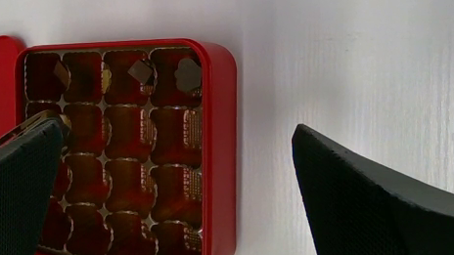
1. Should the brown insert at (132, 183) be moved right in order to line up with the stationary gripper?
Yep.
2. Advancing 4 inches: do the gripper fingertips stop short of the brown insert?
Nope.
